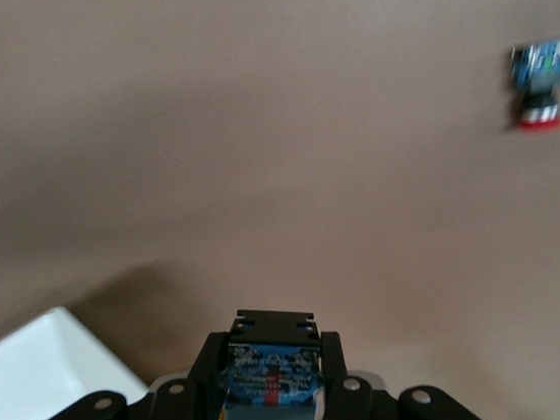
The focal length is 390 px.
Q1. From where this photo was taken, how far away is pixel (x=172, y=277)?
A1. Around 43.4 cm.

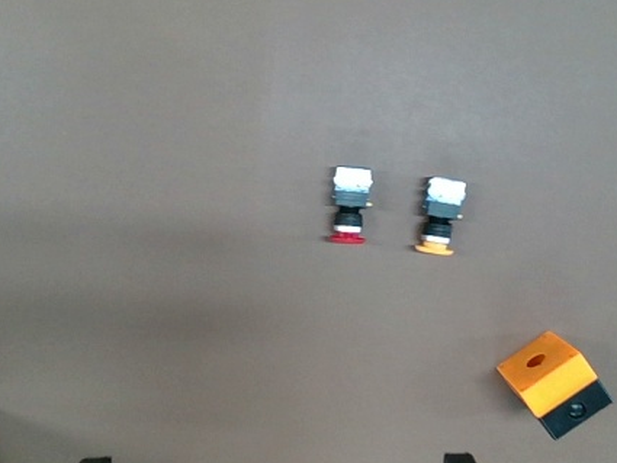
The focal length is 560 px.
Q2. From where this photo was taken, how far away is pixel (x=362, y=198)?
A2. Around 56.3 cm.

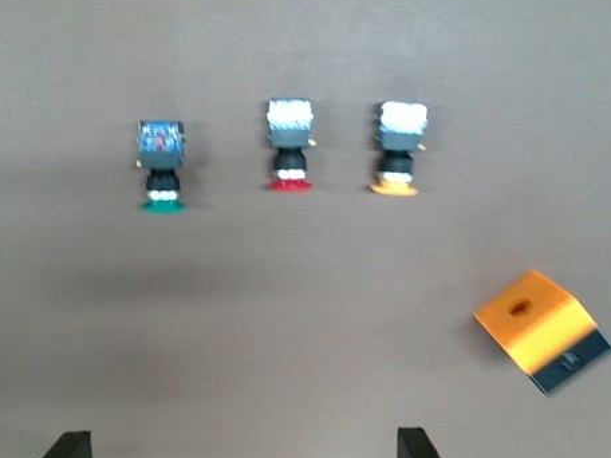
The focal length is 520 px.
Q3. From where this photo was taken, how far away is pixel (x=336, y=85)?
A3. Around 45.5 cm.

